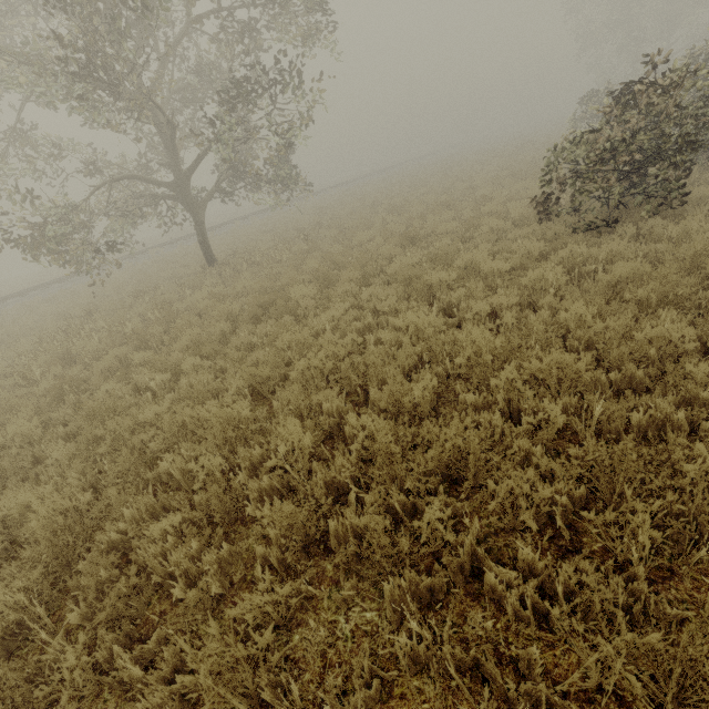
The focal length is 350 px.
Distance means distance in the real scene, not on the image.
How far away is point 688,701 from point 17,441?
7797 millimetres

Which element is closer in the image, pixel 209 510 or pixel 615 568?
pixel 615 568

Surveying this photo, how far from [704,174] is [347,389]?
34.5 ft

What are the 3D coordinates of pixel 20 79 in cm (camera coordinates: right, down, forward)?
(-787, -649, 835)

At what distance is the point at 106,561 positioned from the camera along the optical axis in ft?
10.6

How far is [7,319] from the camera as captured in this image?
1616 cm

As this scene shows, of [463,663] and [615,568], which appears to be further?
[615,568]

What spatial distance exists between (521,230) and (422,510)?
8.10m

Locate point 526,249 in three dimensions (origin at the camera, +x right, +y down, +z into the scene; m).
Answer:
(3.52, -2.14, 7.25)

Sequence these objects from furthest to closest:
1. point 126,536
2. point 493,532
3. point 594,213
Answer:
point 594,213, point 126,536, point 493,532

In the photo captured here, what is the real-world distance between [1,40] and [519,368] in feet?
56.0

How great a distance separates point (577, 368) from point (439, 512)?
2229mm

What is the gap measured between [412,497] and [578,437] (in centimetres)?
183

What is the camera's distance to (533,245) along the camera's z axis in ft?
23.3

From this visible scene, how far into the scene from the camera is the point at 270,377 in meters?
5.80

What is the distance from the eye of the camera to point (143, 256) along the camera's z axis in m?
25.0

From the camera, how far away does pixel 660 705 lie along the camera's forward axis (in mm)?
1949

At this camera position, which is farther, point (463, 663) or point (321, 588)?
point (321, 588)

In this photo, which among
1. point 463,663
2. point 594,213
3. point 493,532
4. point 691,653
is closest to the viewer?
point 691,653

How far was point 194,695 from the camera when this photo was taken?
1911 millimetres

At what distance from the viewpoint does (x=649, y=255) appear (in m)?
6.31

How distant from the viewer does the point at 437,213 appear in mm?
12898
